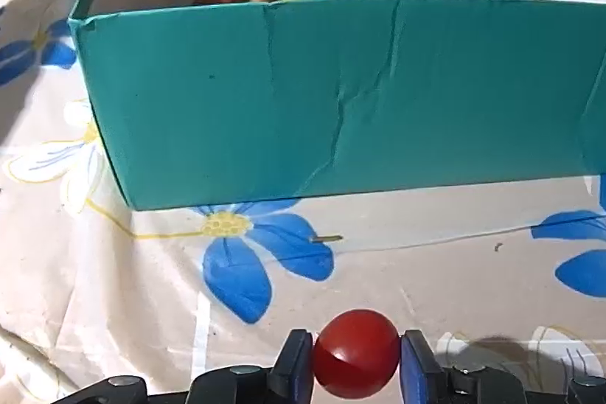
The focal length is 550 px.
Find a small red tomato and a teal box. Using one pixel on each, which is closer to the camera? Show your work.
Small red tomato: at (357, 348), depth: about 13.6 cm
Teal box: at (410, 82), depth: about 22.5 cm
Comparison: 13.6 < 22.5
Closer: small red tomato
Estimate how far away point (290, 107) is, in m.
0.226
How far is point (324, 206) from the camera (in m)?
0.271
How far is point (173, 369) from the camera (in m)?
0.210
